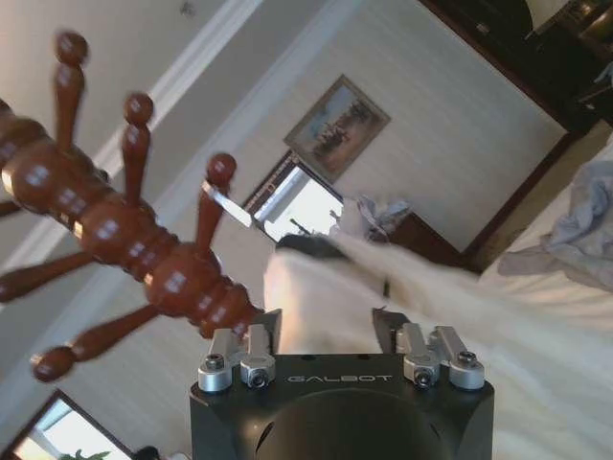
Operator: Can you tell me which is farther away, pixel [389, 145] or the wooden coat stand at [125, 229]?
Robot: Pixel [389, 145], by depth.
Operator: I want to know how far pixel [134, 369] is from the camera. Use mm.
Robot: About 3385mm.
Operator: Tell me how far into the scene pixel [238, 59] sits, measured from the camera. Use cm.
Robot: The camera is 272.3cm from pixel [238, 59].
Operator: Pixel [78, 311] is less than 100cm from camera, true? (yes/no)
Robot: no
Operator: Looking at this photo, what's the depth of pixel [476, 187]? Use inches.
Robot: It's roughly 133.4in from the lens.
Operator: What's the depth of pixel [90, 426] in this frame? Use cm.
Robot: That's 340.6cm.
